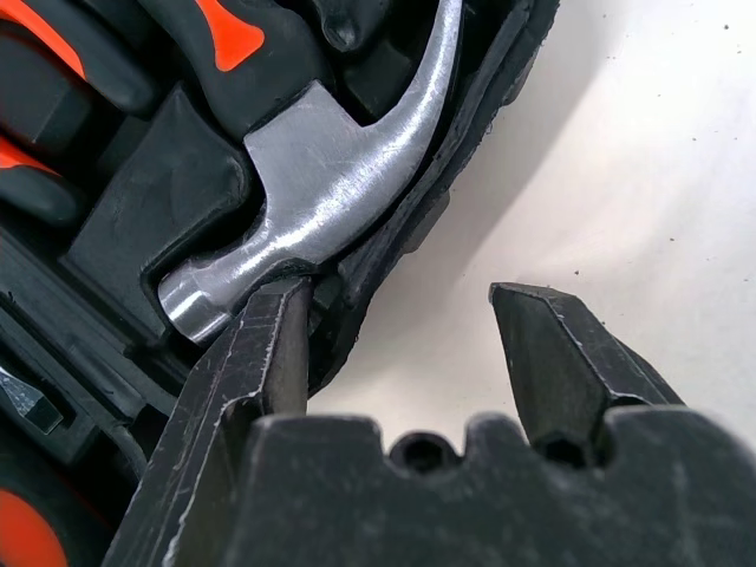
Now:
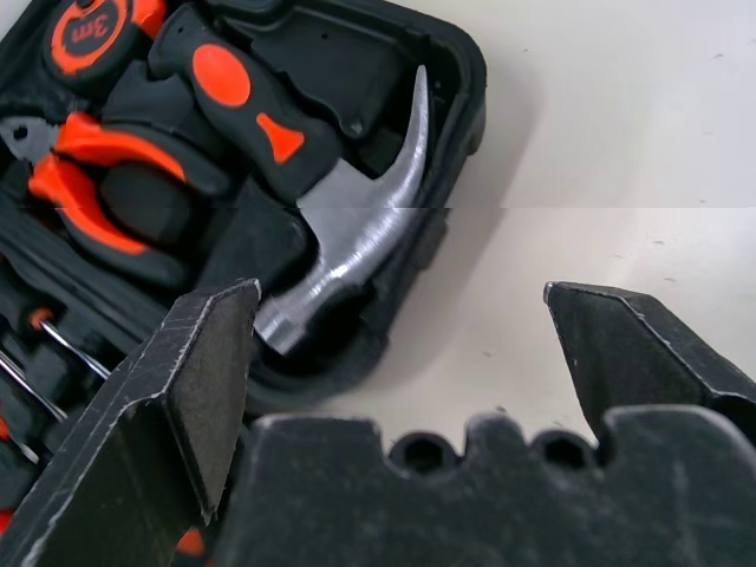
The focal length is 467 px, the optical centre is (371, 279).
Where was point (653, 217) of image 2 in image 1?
[603, 238]
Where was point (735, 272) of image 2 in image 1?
[688, 321]
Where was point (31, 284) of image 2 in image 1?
out of view
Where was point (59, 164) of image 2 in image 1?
out of view
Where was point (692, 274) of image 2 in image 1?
[638, 319]
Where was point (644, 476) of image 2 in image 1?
on the gripper
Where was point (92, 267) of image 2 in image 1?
out of view
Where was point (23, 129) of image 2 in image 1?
out of view
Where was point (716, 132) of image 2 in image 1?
[698, 130]
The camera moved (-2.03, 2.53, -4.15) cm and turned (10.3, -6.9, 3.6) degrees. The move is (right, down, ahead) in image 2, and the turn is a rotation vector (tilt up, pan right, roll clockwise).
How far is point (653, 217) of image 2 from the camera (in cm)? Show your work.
Match in image 1: (603, 238)
Lens distortion: small
Corrected for the turn = (603, 238) rotated by (-10.3, 6.9, -3.6) degrees = (677, 305)
Parallax in y = 305 − 217 = 88 px
Pixels from centre = 305 − 279 = 26 px
Depth = (focal length × move down − pixels from centre × move ahead) / parallax = (467 × 2.53 − 26 × (-4.15)) / 88 = (1181.51 − (-107.9)) / 88 = 1289.41 / 88 = 14.7 cm
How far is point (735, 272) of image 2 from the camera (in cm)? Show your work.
Match in image 1: (688, 321)
Lens distortion: small
Corrected for the turn = (688, 321) rotated by (-10.3, 6.9, -3.6) degrees = (795, 392)
Parallax in y = 392 − 272 = 120 px
Pixels from centre = 392 − 279 = 113 px
Depth = (focal length × move down − pixels from centre × move ahead) / parallax = (467 × 2.53 − 113 × (-4.15)) / 120 = (1181.51 − (-468.95)) / 120 = 1650.46 / 120 = 13.8 cm
